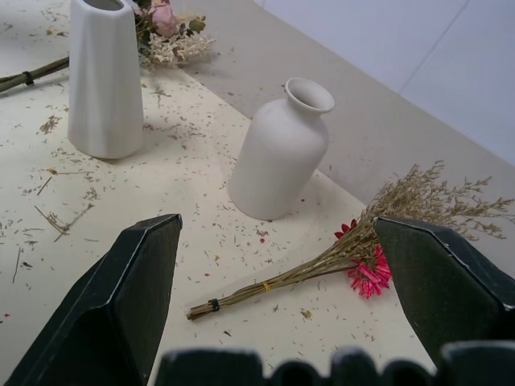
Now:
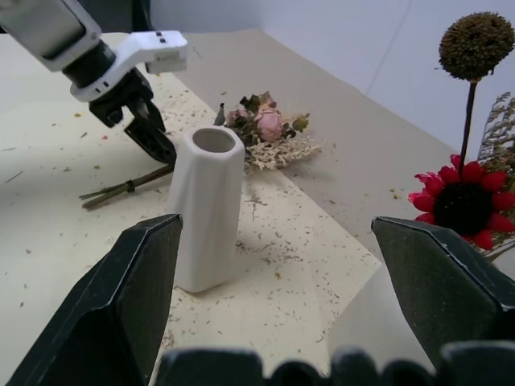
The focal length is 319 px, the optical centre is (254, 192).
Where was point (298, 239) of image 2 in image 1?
[201, 121]
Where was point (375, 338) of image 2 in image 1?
[255, 162]
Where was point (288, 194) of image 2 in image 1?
[190, 87]
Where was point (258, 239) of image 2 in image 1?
[165, 121]
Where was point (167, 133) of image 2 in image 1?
[59, 33]
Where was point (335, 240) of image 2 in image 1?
[234, 121]
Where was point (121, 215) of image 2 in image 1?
[25, 105]
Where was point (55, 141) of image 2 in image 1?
out of view
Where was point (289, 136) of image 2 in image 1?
[185, 33]
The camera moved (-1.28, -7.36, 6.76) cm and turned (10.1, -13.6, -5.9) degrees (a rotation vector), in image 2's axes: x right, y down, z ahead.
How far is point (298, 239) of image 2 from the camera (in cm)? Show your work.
In image 1: (201, 121)
Lens distortion: small
With the camera's turn undone = (201, 121) rotated by (-10.1, 13.6, 5.9) degrees = (282, 178)
Disparity in y = 178 - 239 = -61 px
Pixels from centre = 178 - 192 = -14 px
Depth = (focal length × move down - pixels from centre × move ahead) / disparity = (319 × (-7.36) - (-14) × 6.76) / (-61) = (-2347.84 - (-94.64)) / (-61) = -2253.2 / (-61) = 36.9 cm
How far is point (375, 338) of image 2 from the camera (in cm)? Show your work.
In image 1: (255, 162)
Lens distortion: small
With the camera's turn undone = (255, 162) rotated by (-10.1, 13.6, 5.9) degrees = (333, 223)
Disparity in y = 223 - 338 = -115 px
Pixels from centre = 223 - 192 = 31 px
Depth = (focal length × move down - pixels from centre × move ahead) / disparity = (319 × (-7.36) - 31 × 6.76) / (-115) = (-2347.84 - 209.56) / (-115) = -2557.4 / (-115) = 22.2 cm
